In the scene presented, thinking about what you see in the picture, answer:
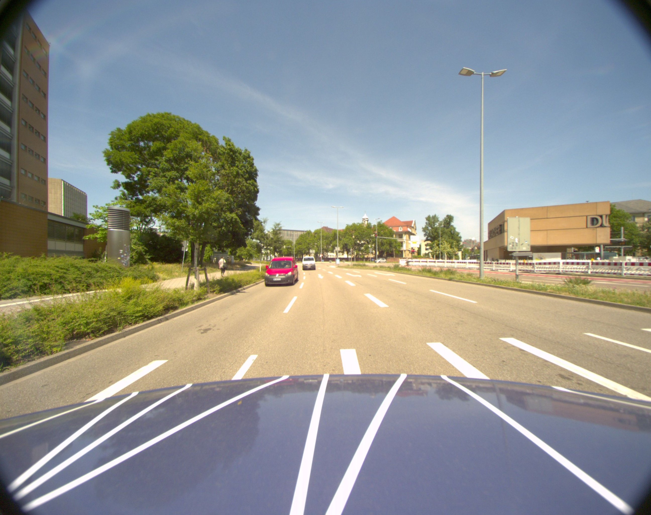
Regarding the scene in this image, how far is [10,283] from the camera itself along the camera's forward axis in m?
8.40

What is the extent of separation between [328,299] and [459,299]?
5002 mm

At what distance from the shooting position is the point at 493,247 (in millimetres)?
37044

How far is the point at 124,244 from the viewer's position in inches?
499

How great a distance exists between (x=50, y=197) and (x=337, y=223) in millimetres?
50185

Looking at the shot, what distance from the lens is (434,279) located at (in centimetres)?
1583

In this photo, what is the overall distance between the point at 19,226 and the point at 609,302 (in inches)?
1161

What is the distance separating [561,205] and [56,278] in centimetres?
4302

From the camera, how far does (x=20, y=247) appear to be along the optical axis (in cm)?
1491

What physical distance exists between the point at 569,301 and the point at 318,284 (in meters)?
11.4

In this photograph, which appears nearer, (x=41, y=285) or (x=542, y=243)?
(x=41, y=285)

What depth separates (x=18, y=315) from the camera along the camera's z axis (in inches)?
168

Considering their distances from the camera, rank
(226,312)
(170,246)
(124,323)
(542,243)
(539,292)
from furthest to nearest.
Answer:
(170,246)
(542,243)
(539,292)
(226,312)
(124,323)

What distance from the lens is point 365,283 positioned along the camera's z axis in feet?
47.9

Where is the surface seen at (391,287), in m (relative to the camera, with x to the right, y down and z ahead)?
(3.64, 1.50, 12.80)

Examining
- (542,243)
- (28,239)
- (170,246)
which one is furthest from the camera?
(170,246)

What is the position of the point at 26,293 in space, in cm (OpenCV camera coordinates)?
(-1121, 124, 854)

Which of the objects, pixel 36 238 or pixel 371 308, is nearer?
pixel 371 308

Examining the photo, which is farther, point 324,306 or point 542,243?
point 542,243

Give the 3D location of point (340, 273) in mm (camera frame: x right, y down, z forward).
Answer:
(1472, 1454, 25079)

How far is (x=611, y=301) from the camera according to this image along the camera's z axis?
703 centimetres

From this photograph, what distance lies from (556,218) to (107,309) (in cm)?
3935

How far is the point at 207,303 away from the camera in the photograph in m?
8.62
